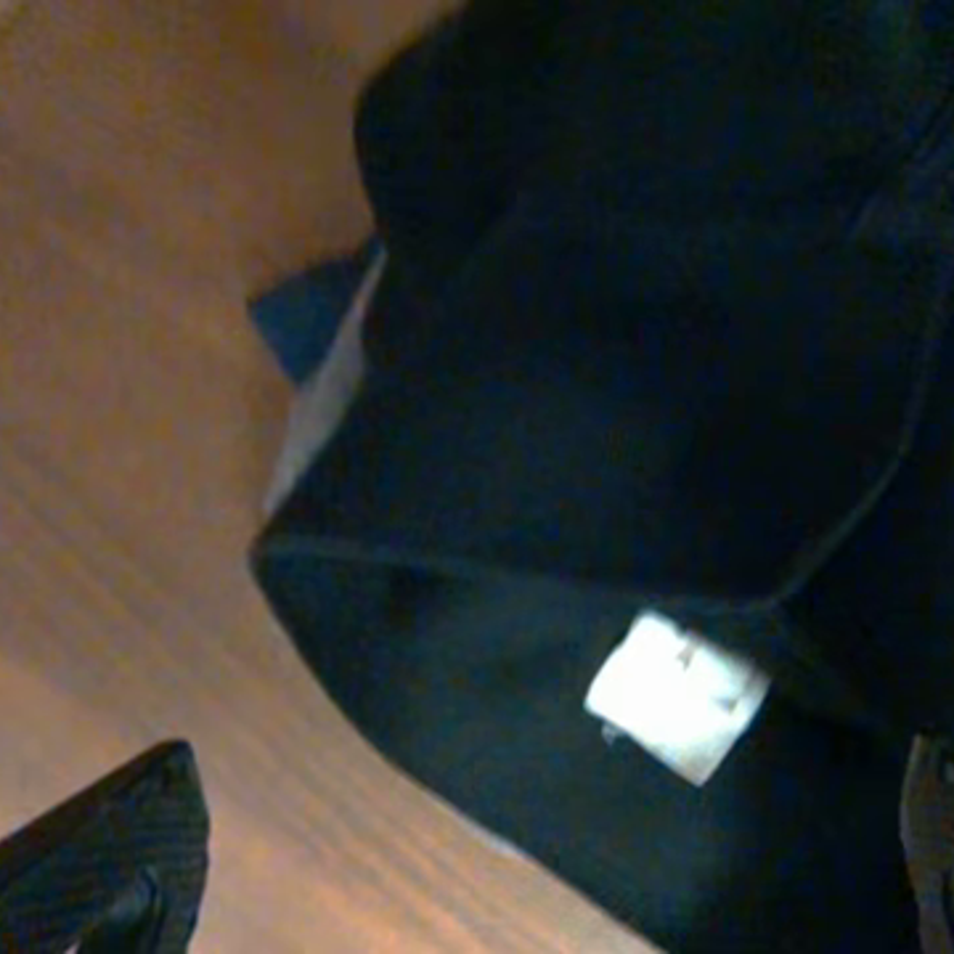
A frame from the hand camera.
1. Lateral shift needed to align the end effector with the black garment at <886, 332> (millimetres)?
right: 75mm
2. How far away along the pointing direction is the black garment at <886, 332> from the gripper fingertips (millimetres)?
120mm
